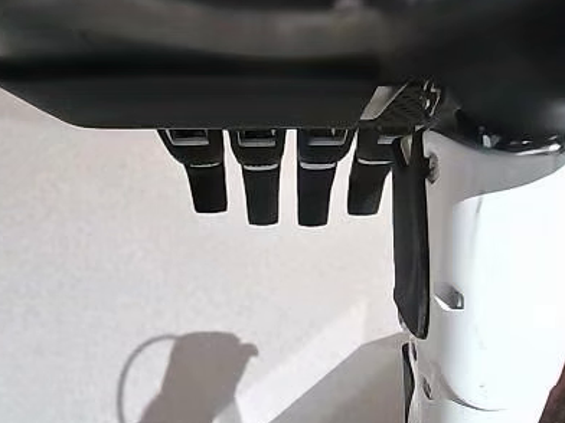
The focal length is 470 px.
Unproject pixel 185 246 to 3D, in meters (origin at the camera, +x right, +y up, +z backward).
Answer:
(-0.130, -0.049, -0.621)

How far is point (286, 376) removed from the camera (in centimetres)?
55.8

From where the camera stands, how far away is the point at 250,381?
546 mm

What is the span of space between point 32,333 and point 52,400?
0.083 meters

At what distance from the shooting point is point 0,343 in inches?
20.40

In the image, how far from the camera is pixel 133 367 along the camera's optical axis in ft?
1.736

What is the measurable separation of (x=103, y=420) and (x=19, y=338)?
0.444ft

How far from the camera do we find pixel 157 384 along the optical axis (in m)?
0.525

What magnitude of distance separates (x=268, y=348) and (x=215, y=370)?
71 mm

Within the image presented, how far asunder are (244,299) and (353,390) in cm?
18.1

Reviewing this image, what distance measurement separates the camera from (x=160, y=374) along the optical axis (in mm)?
531

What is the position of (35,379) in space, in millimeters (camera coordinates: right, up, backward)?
(-273, -186, -505)

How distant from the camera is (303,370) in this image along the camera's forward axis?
1.859ft

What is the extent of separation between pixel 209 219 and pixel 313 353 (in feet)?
0.760

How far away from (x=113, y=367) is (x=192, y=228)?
20.5cm

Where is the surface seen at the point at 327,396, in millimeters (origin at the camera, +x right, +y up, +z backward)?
(56, -230, -556)

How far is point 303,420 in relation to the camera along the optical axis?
53.6 centimetres

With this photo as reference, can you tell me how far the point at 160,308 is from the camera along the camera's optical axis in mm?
571
